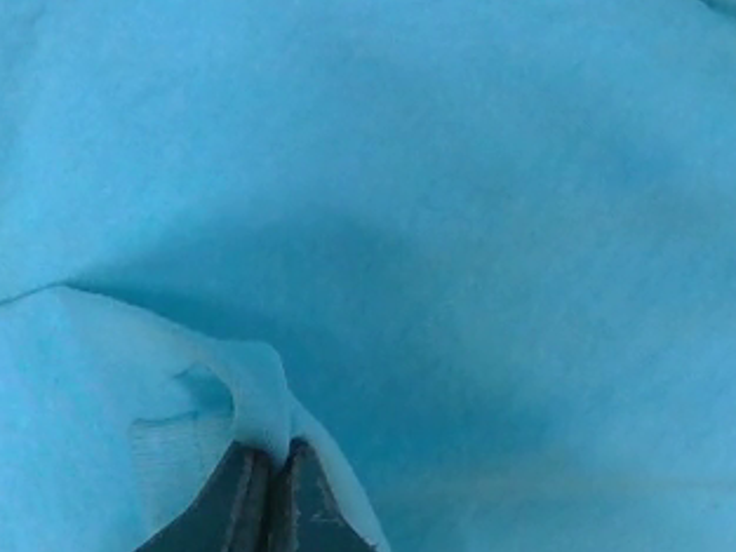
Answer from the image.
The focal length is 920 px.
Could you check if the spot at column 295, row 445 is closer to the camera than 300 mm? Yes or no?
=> Yes
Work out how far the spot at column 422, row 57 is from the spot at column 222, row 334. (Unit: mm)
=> Roughly 71 mm.
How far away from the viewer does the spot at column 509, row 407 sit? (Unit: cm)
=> It's roughly 21.5 cm from the lens.
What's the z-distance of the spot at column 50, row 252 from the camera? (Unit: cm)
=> Maybe 18.6 cm.
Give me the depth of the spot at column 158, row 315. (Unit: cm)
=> Estimated at 18.6 cm.
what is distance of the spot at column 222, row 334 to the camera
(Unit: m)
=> The camera is 0.198 m from the spot at column 222, row 334.
